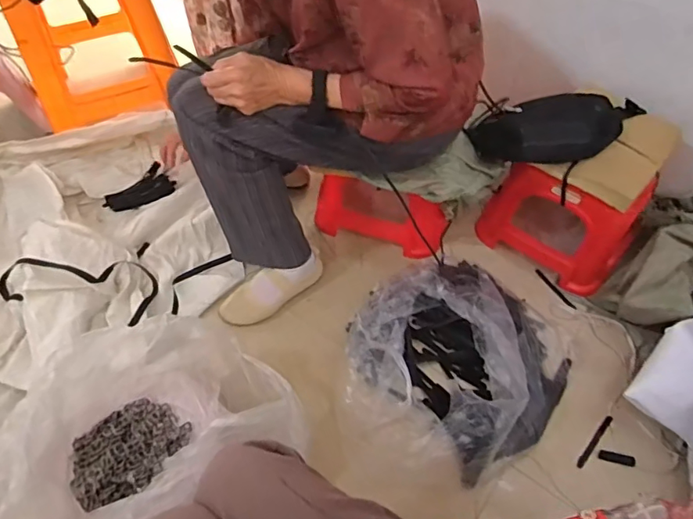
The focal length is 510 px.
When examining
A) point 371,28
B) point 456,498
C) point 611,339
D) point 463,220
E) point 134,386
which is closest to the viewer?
point 371,28

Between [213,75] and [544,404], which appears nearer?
[213,75]

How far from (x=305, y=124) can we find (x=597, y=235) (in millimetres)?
671

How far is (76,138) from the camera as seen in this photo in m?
1.31

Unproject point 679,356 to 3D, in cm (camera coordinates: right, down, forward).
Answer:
(63.8, 18.7, 96.9)

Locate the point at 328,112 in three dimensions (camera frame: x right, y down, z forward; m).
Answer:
(-0.029, -0.234, 0.802)

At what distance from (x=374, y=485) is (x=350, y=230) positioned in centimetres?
57.0

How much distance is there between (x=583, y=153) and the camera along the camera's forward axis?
1015mm

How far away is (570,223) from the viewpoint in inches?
50.75

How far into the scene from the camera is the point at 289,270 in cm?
108.3

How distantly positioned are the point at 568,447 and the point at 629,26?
3.136 feet

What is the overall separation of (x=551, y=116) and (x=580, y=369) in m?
0.53

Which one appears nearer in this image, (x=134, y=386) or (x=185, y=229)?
(x=134, y=386)

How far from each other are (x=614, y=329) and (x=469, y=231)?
393mm

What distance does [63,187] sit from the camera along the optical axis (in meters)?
1.25

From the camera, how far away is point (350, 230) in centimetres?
122.4

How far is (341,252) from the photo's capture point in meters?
1.20

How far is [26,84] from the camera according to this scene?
1328 mm

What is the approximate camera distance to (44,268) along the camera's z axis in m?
1.01

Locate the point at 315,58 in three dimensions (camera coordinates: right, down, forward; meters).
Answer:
(-0.051, -0.330, 0.829)

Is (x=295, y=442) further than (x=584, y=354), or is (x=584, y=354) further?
(x=584, y=354)

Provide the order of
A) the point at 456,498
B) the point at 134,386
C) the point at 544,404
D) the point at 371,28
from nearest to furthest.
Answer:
the point at 371,28 → the point at 134,386 → the point at 456,498 → the point at 544,404

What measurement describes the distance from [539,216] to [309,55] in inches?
31.22
